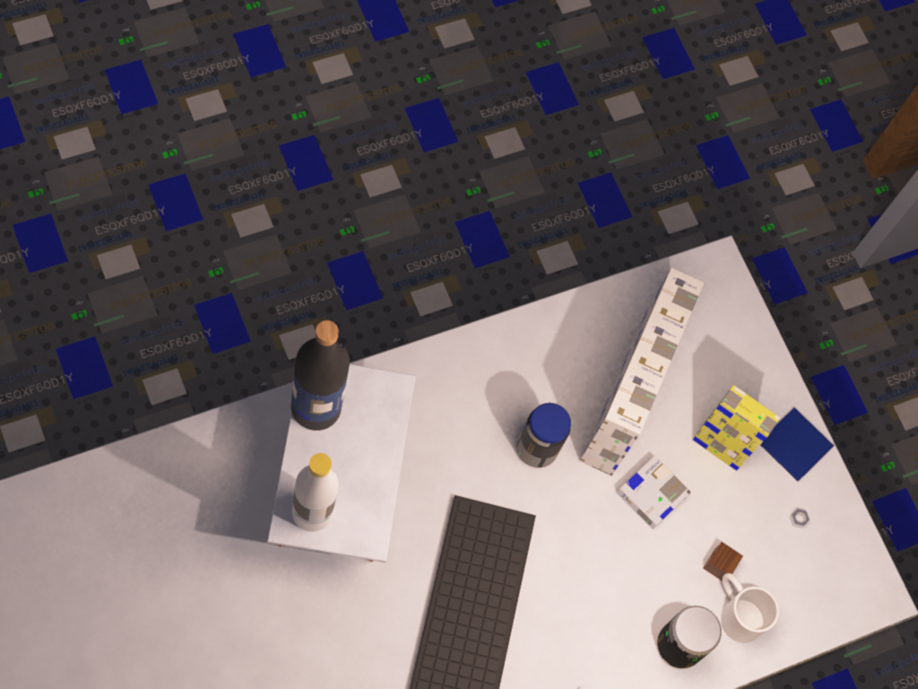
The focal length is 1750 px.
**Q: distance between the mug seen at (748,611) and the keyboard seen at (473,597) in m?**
Around 0.43 meters, point to point.

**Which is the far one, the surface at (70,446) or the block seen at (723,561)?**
The surface at (70,446) is deeper.

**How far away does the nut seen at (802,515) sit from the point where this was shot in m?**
Close to 2.77 meters.

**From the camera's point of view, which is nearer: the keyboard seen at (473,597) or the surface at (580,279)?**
That would be the keyboard seen at (473,597).

